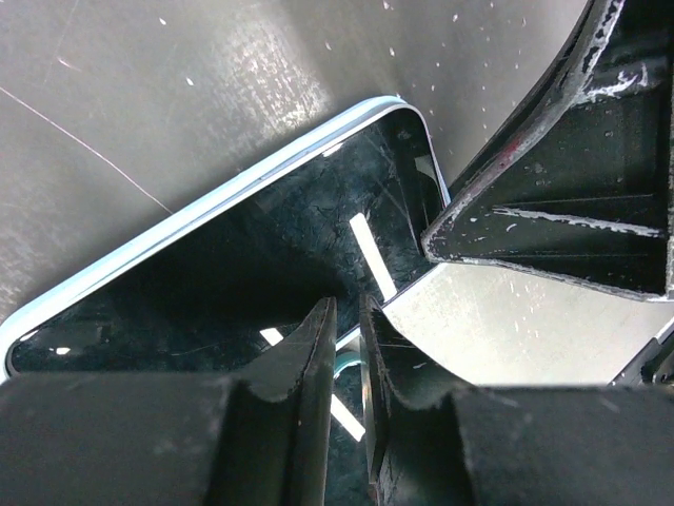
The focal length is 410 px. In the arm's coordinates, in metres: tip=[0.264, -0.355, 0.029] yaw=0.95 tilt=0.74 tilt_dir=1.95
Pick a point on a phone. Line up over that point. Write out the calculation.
Phone: at (326, 218)
Going straight down, the gripper lands at: (335, 298)
Error right in the image ~ -0.005 m
Error up in the image ~ 0.031 m
Image right, in the arm's axes = (cos(yaw), sin(yaw)) = (cos(0.95), sin(0.95)) = (0.582, 0.813)
Image up, in the arm's axes = (-sin(yaw), cos(yaw)) = (-0.813, 0.582)
Move = error right * image right + error up * image up = -0.005 * (0.582, 0.813) + 0.031 * (-0.813, 0.582) = (-0.028, 0.014) m
Goal = tip + move = (0.264, -0.355) + (-0.028, 0.014) = (0.236, -0.341) m
Length of the move = sqrt((-0.028)**2 + 0.014**2) = 0.031 m
Lined up to begin with (within 0.02 m)? 0.031 >= 0.02, so no
